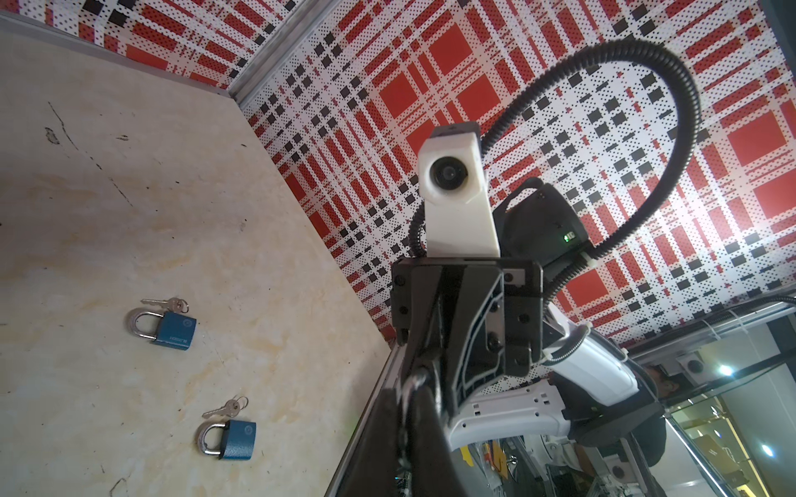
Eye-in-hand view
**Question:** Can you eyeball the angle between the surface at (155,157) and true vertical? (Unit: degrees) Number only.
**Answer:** 90

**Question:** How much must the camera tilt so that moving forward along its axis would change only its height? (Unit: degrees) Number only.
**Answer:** 70

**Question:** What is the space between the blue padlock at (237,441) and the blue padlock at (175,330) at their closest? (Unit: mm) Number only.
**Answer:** 85

